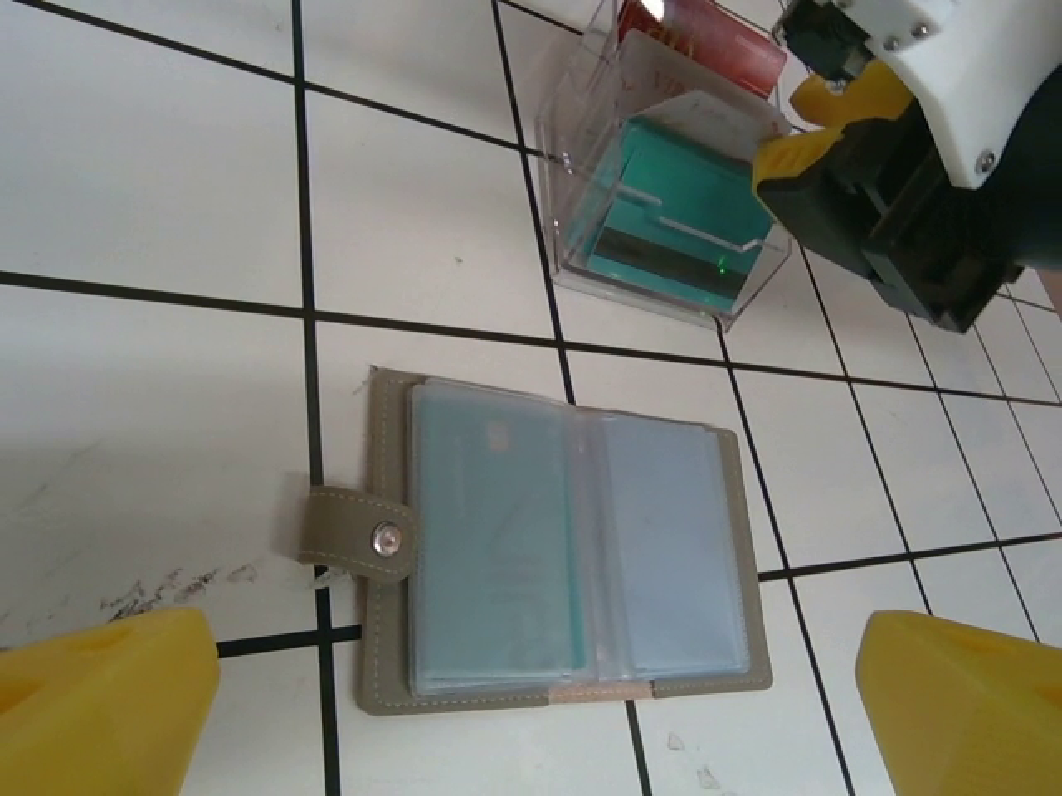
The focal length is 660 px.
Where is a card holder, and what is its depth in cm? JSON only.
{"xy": [565, 548], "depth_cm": 21.7}
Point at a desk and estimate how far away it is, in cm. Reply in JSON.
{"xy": [150, 166], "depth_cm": 20.3}
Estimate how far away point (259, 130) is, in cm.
22.9
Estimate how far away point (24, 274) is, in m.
0.17
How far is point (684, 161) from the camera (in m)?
0.27
